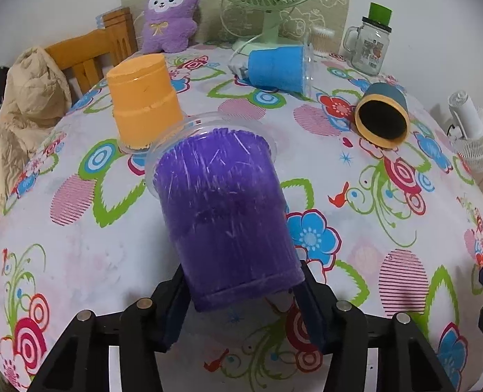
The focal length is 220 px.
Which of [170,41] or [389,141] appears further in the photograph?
[170,41]

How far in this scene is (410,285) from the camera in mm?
116

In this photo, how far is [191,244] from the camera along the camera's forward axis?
82 millimetres

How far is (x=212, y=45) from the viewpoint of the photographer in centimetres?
42.9

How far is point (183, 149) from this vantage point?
90 mm

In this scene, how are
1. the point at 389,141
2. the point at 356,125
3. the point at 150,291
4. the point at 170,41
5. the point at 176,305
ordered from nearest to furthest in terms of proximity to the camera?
the point at 176,305, the point at 150,291, the point at 389,141, the point at 356,125, the point at 170,41

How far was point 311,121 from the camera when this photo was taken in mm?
224

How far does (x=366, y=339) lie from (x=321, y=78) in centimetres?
38.1

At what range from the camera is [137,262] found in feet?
0.415

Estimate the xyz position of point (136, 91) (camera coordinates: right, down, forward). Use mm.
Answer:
(-83, -84, 141)

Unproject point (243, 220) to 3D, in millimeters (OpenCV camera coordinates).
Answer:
(1, 9, 80)

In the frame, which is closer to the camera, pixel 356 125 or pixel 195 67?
pixel 356 125

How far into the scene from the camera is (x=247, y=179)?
8.5 cm

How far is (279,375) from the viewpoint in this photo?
0.088 metres

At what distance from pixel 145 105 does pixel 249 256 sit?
147 millimetres

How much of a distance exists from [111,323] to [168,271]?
0.061m

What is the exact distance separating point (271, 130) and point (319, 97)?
120mm

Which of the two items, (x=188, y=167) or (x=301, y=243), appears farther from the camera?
(x=301, y=243)

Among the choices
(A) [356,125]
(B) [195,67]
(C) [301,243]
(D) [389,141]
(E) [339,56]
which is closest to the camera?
(C) [301,243]

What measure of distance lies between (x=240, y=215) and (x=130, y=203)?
0.374ft

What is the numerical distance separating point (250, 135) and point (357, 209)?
4.48 inches

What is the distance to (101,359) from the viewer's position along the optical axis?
0.160ft

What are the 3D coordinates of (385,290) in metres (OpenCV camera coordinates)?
(0.102, 0.066, 0.116)
